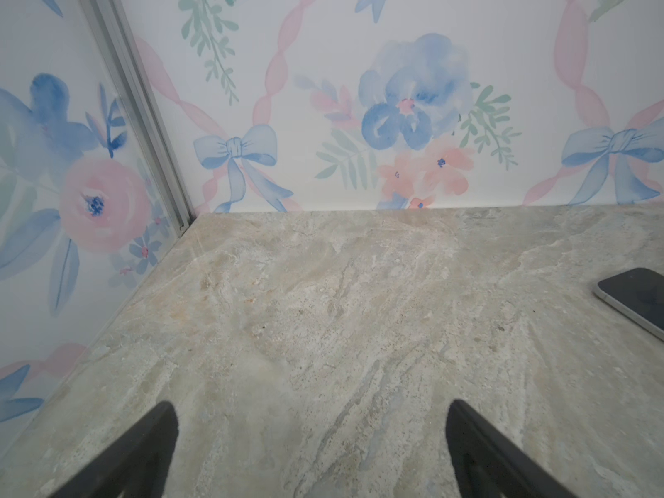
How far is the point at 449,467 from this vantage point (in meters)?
0.193

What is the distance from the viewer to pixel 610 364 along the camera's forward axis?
25.0 cm

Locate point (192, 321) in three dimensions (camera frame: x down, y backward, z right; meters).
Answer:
(0.076, -0.300, -0.158)

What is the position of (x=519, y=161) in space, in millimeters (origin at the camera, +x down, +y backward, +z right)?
(-125, -451, 284)

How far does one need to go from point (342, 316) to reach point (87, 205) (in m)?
0.344

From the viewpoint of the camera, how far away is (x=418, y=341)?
27.2cm

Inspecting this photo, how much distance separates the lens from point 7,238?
247mm

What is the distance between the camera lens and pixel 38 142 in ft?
0.909

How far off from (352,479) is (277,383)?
9.0cm

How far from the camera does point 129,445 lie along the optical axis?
68 millimetres

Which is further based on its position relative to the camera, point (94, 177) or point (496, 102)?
point (496, 102)

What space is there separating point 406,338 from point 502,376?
8.1 cm

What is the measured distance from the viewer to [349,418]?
220 millimetres

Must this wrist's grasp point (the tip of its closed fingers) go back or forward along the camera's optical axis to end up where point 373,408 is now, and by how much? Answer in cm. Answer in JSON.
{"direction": "forward", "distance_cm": 13.2}

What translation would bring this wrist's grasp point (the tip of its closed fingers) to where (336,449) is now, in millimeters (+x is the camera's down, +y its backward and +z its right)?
(85, -110, 11)

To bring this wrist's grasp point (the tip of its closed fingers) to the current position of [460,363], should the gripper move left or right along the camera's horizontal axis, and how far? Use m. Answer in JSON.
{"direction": "right", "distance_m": 0.120}

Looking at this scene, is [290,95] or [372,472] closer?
[372,472]

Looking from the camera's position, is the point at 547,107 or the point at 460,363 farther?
the point at 547,107

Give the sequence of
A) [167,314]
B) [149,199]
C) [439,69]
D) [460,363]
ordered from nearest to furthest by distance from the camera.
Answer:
1. [460,363]
2. [167,314]
3. [439,69]
4. [149,199]

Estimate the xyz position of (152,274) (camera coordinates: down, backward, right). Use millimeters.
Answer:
(33, -363, -247)

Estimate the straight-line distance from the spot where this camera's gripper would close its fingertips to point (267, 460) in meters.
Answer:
0.145

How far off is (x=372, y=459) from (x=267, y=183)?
402 millimetres

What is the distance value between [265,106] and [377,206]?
236 mm

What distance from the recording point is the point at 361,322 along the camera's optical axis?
0.291m

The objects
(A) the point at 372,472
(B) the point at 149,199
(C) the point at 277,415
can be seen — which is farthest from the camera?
(B) the point at 149,199

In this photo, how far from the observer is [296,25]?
0.365 m

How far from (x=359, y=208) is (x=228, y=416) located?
1.174 feet
